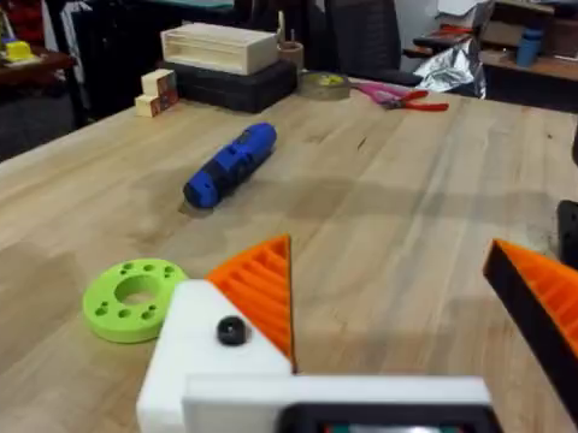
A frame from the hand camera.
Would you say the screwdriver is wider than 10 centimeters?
No
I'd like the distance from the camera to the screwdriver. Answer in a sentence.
The camera is separated from the screwdriver by 54.2 centimeters.
